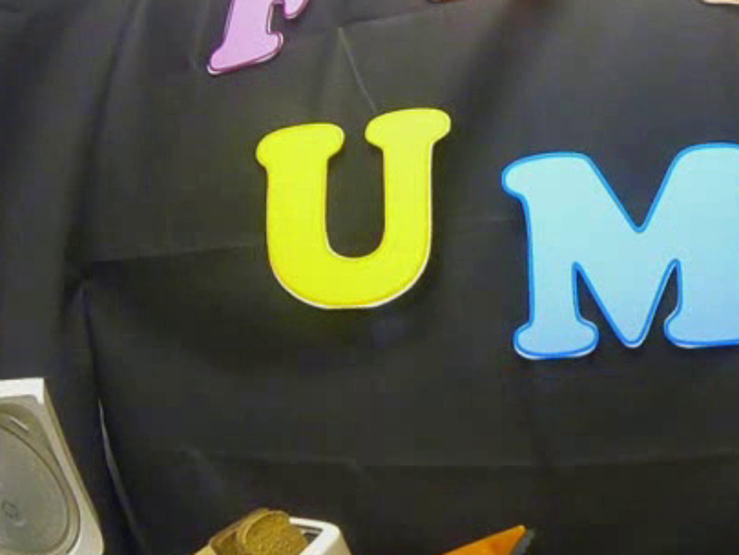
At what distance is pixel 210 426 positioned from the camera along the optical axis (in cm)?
101.8

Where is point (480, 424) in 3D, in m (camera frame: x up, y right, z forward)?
(-0.232, 0.146, 0.794)

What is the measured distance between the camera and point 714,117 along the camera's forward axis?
64.1cm

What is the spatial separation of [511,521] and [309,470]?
13.90 inches

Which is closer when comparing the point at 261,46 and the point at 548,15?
the point at 548,15

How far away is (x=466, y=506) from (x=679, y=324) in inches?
17.33

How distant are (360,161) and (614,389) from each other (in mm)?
542

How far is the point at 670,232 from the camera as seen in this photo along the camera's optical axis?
0.661 metres

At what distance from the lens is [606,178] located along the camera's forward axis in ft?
2.343

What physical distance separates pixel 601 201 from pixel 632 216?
0.047m

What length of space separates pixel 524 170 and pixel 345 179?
29.6 centimetres

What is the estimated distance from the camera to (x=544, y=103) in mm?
767

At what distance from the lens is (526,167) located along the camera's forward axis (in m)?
0.766

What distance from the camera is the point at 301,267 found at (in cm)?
93.6

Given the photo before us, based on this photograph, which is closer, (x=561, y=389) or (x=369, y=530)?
(x=561, y=389)

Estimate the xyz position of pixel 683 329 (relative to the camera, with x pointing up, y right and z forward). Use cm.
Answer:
(-7.6, 38.6, 64.7)

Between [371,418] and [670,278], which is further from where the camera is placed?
[371,418]

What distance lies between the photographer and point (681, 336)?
2.125 feet

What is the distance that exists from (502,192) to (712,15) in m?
0.419

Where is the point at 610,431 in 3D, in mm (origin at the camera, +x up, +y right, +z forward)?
(-233, 303, 695)

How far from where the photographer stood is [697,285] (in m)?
0.640
